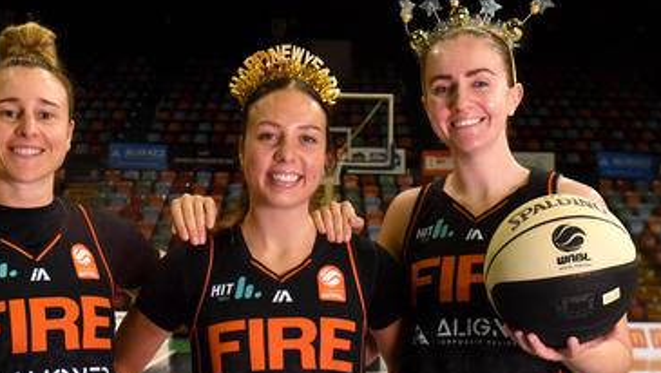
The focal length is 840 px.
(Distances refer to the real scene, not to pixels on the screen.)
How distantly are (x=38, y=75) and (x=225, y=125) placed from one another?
13.2 metres

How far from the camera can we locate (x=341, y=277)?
1.84 m

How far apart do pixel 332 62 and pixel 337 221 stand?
50.6 feet

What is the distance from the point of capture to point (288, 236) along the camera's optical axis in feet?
6.11

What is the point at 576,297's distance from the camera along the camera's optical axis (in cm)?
157

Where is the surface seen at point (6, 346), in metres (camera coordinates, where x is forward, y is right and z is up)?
(1.61, -0.64, -0.32)

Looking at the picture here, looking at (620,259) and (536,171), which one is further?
(536,171)

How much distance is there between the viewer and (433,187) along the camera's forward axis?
82.0 inches

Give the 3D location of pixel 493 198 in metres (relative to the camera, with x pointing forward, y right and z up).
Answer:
(1.98, 0.37, -0.03)

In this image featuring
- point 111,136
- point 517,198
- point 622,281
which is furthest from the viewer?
point 111,136

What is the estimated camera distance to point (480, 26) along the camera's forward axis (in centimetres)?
201

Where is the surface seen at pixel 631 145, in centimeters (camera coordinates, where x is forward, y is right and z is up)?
(1510, 520, 71)

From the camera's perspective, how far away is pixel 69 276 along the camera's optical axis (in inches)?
67.6

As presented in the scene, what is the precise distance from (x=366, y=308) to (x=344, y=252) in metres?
0.13

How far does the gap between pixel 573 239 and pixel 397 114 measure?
46.0 feet

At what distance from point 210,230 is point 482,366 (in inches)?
26.0

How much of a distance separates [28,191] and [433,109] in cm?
92

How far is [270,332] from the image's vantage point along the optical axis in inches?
68.4

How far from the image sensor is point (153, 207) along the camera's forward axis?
37.9 ft

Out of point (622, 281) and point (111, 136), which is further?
point (111, 136)

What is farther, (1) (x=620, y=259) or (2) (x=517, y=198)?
(2) (x=517, y=198)

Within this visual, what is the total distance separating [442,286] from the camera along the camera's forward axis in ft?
6.14

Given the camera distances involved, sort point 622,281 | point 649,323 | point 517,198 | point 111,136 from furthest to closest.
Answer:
point 111,136, point 649,323, point 517,198, point 622,281
